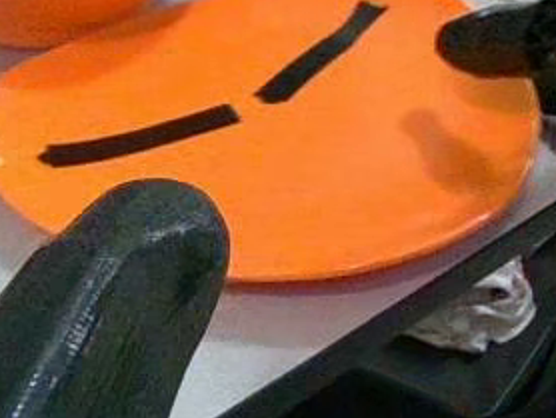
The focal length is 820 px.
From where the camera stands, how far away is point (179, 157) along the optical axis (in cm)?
33.3

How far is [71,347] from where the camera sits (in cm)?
6.8

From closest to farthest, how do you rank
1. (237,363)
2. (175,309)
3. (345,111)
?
(175,309), (237,363), (345,111)

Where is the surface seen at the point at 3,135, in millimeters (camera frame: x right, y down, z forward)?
(-112, -31, 350)

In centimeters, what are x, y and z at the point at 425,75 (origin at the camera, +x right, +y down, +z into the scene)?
(6.6, -6.0, 35.9)

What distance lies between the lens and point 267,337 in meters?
0.258

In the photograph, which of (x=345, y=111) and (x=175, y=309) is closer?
(x=175, y=309)

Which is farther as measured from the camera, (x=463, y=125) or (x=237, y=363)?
(x=463, y=125)

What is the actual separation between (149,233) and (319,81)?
0.957 feet

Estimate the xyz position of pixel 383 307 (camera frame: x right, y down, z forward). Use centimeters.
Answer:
(3.4, 3.1, 25.9)

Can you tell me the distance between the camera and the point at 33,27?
1.314 feet

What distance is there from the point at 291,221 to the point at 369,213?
28 mm

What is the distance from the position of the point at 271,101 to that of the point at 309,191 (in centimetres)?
6.8

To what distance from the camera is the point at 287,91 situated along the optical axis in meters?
0.364

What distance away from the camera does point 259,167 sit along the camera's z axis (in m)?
0.323

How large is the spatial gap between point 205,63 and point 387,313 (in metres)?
0.179

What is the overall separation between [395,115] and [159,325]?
0.267 metres

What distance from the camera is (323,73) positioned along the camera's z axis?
1.223ft

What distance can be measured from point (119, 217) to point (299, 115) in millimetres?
268

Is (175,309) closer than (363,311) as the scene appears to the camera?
Yes

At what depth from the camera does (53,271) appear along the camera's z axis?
0.076 m

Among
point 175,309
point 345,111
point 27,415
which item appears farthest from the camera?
point 345,111

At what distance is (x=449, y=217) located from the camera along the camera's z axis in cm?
28.1
